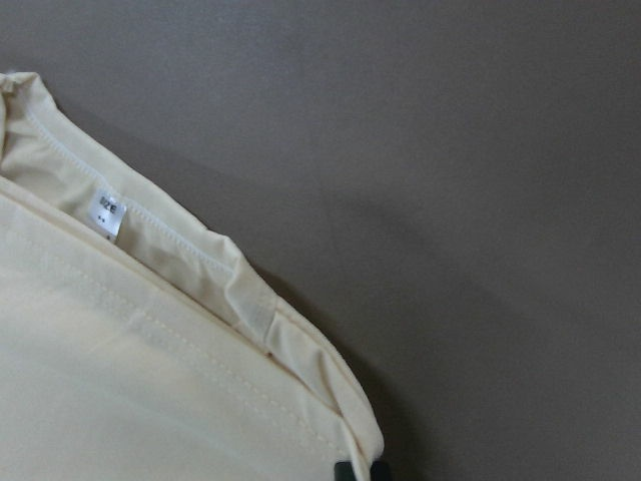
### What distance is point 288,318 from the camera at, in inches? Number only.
6.9

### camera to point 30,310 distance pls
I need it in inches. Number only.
8.0

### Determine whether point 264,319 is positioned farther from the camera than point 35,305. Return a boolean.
false

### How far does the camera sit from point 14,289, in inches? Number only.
8.2

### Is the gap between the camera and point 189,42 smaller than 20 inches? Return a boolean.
true

